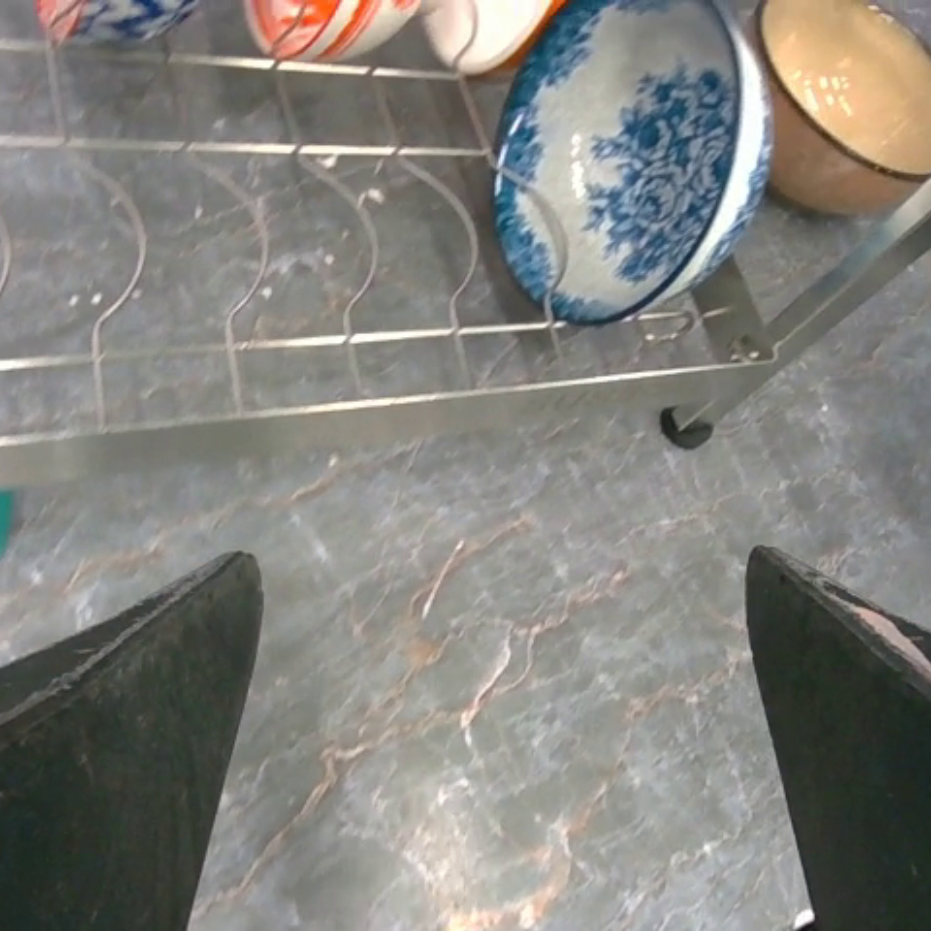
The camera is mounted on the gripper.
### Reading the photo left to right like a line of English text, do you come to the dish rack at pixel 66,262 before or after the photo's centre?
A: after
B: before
B

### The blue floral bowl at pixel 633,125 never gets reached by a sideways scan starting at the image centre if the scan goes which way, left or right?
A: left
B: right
A

